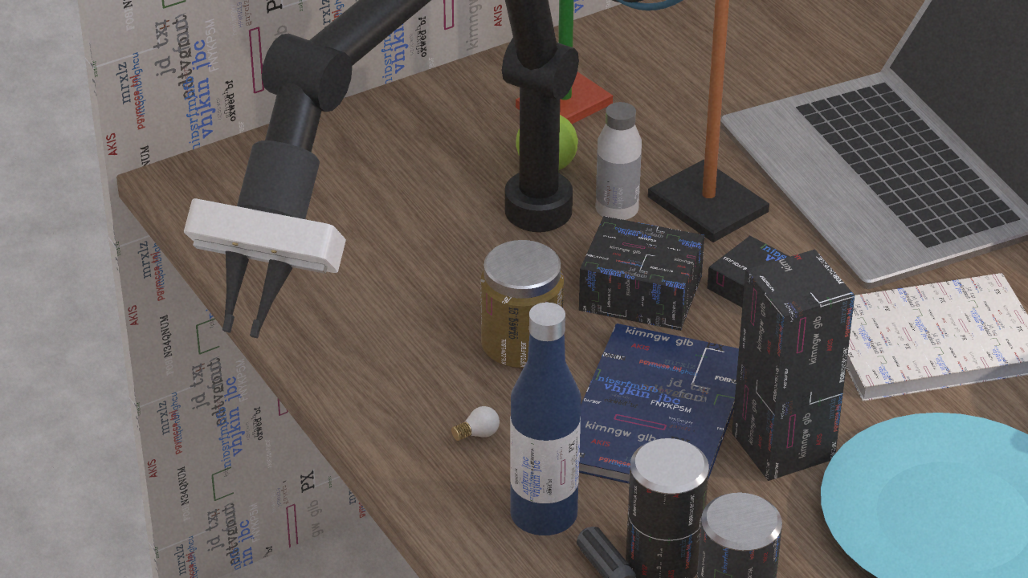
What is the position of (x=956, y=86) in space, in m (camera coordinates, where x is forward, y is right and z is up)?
(2.602, 0.467, 0.214)

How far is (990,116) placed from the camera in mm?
2557

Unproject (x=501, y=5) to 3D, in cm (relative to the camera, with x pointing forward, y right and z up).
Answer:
(271.8, -1.4, 31.3)

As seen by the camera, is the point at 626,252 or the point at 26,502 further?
the point at 26,502

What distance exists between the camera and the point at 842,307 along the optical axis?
211.8 centimetres

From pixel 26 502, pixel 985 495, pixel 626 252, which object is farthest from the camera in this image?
pixel 26 502

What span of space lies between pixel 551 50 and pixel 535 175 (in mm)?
154

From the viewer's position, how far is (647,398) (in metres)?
2.285

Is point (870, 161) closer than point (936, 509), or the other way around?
point (936, 509)

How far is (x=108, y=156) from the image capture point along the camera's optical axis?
2.545m

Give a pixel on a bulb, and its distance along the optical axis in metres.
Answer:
(478, 424), 2.244 metres

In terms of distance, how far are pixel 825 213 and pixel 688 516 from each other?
53.9cm

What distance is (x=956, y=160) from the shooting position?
2.567 meters

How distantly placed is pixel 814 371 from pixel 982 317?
28.7 centimetres

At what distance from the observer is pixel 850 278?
2.439 m

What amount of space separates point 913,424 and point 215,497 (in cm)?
98.7

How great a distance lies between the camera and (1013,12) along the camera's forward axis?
2555mm

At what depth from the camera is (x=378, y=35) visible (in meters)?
2.109
